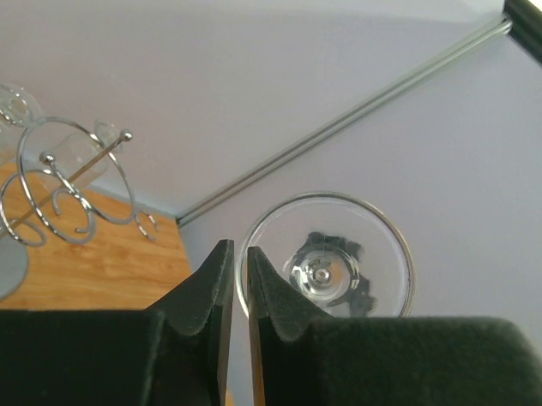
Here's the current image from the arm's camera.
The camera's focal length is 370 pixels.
Next: pixel (480,94) or pixel (69,71), which is closer to the camera? That would be pixel (69,71).
Along the viewing direction, how far away is pixel (354,125)? Roughly is fine. Roughly 96 cm.
From where the camera is, is pixel (183,43) the more distant one compared to pixel (87,32)? Answer yes or no. Yes
If you stretched a string from pixel (442,115) straight to pixel (69,71), how long would it be? Roughly is fine. 78 cm
Pixel (249,391) — depth? Roughly is fine. Its depth is about 90 cm.
How far is pixel (480,94) away from pixel (87,32)? Roughly is fine. roughly 80 cm
